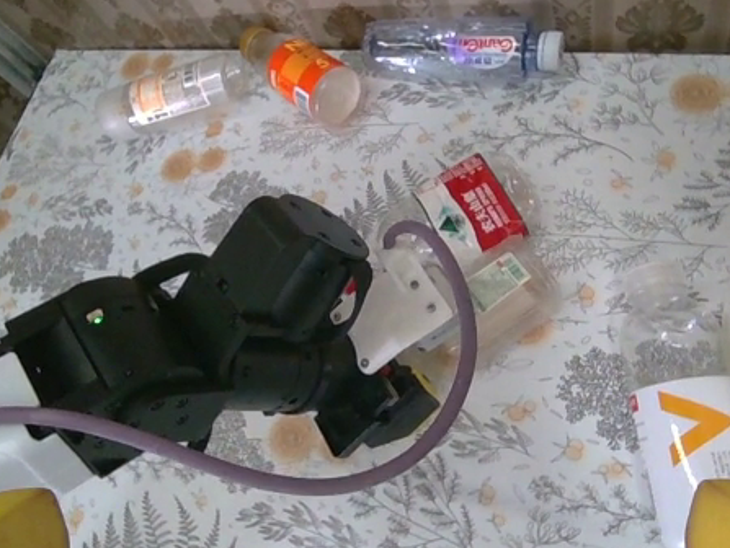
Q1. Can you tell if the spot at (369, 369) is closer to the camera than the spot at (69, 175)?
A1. yes

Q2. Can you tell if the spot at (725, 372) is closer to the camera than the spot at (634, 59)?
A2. yes

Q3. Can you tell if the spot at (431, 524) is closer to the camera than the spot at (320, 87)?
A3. yes

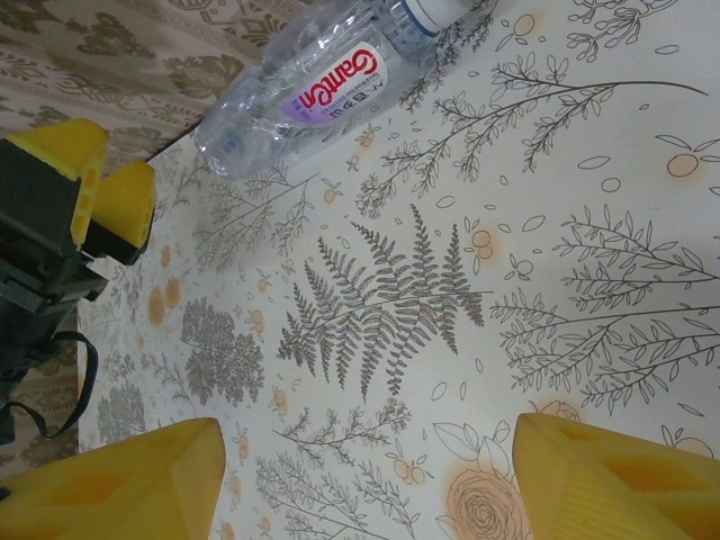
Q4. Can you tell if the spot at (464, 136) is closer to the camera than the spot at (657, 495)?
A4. no

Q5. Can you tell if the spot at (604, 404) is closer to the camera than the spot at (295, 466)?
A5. yes

